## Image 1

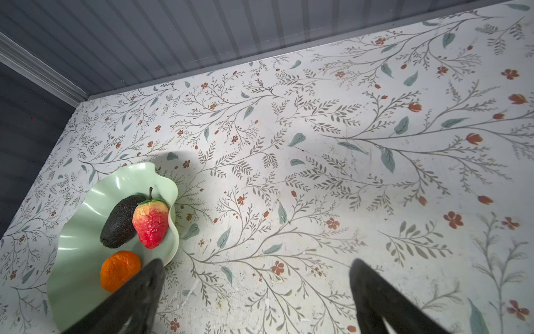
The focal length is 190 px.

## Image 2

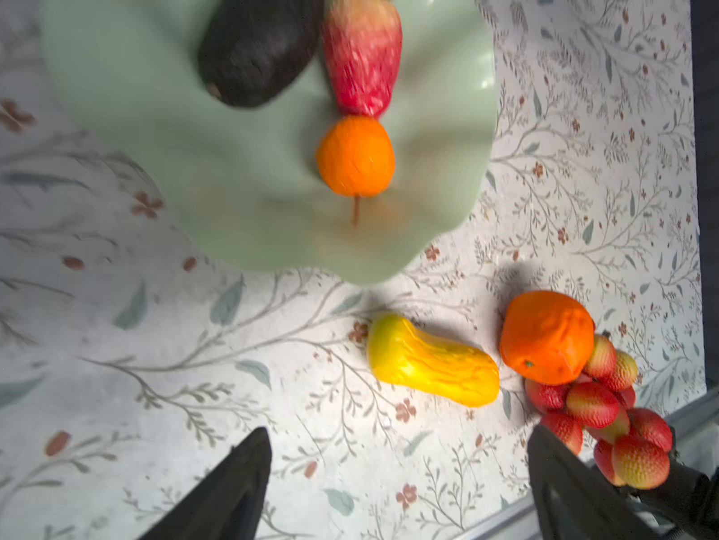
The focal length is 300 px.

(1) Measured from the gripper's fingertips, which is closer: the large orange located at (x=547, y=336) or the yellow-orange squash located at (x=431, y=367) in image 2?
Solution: yellow-orange squash
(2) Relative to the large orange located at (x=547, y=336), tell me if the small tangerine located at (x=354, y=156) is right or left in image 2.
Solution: left
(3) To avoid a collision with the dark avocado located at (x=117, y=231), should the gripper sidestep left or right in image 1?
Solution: right
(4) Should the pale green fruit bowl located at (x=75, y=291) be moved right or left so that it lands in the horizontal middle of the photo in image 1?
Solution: right
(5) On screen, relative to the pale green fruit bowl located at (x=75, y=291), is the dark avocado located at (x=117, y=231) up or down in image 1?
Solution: up
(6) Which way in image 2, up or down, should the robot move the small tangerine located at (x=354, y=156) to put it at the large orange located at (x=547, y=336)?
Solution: down
